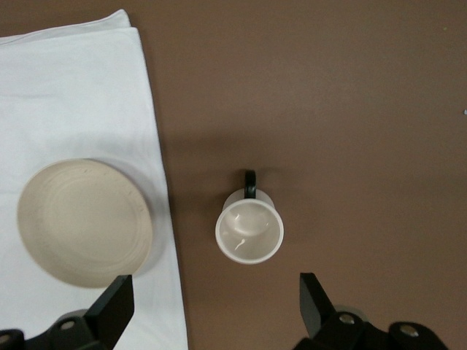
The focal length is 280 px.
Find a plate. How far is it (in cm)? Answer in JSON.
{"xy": [85, 225], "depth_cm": 47.6}
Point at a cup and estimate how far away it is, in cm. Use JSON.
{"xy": [249, 226], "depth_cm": 46.8}
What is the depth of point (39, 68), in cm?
43.0
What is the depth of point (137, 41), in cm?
41.8
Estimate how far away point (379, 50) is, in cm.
41.3
